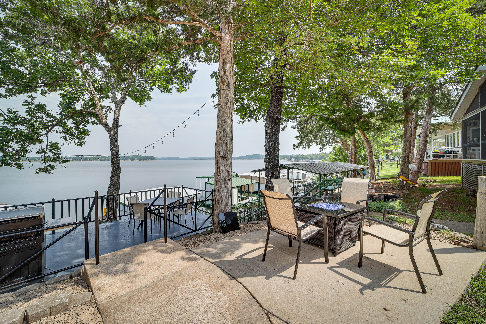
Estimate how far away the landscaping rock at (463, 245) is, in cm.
330.7
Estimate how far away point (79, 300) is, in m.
2.109
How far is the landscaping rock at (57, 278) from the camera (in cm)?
274.0
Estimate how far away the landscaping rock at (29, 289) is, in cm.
253.5
